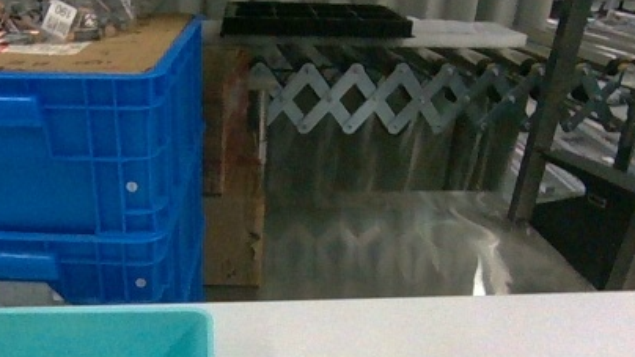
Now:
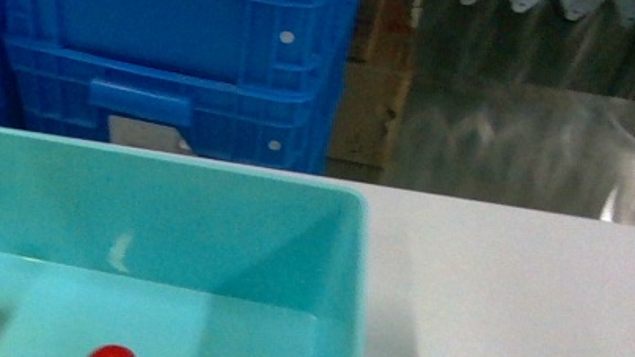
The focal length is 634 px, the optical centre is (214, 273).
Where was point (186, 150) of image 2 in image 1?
[58, 301]
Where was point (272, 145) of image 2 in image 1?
[139, 283]
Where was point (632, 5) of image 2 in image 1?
[437, 116]
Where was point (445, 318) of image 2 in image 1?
out of view
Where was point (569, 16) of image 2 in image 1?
[391, 131]
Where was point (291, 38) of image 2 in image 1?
[136, 187]
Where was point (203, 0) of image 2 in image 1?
[51, 166]
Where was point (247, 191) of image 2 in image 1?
[105, 327]
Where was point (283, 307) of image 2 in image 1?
out of view
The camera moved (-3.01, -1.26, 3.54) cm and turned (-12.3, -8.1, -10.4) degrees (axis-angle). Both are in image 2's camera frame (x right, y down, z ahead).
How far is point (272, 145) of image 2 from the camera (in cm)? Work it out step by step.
Match in image 1: (139, 283)
Lens distortion: small
Without the rotation = (139, 283) rotated by (12.3, 8.1, 10.4) degrees = (240, 140)
Disparity in x = 240 − 272 = -32 px
Pixels from centre = 240 − 214 = 26 px
Depth = (focal length × move right − pixels from centre × move ahead) ÷ disparity = (634 × (-3.01) − 26 × 3.54) ÷ (-32) = (-1908.34 − 92.04) ÷ (-32) = -2000.38 ÷ (-32) = 62.5 cm
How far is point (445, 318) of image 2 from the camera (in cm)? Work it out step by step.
Match in image 1: out of view, so can't triangulate
Estimated depth ≈ 44.7 cm
